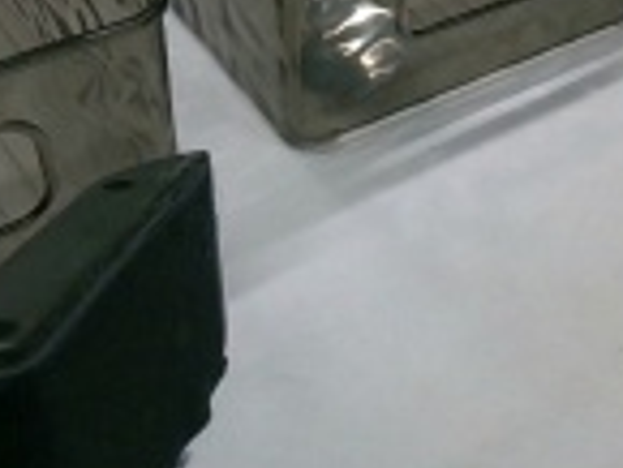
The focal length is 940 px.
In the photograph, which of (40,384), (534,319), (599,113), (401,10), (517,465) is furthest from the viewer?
(599,113)

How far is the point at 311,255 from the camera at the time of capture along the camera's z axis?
0.862ft

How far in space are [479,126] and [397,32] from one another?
0.045 meters

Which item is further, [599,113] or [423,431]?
[599,113]

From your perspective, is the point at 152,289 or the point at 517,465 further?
the point at 517,465

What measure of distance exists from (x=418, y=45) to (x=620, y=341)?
0.107 metres

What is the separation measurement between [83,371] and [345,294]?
18.2 cm

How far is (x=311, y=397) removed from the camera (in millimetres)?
233

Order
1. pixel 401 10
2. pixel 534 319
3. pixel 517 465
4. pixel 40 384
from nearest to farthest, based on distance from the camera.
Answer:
pixel 40 384
pixel 517 465
pixel 534 319
pixel 401 10

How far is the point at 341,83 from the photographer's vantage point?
0.276 meters

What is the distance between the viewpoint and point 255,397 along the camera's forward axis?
0.234m

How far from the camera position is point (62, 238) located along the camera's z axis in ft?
0.274

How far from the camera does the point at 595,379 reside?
23.3 cm

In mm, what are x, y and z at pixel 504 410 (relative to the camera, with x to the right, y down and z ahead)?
(47, 43, 228)

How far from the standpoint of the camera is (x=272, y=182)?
0.281 m

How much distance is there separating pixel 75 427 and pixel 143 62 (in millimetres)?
154

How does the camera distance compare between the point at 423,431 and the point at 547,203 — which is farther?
the point at 547,203

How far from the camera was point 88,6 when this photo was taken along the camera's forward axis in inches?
10.22

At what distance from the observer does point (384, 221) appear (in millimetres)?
270

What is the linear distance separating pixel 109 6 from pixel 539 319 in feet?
0.450

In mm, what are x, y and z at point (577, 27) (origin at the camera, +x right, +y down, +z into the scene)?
(95, -73, 319)

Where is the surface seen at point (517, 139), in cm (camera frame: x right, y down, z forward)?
(6.6, -3.0, 29.1)

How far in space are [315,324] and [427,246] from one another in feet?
0.129
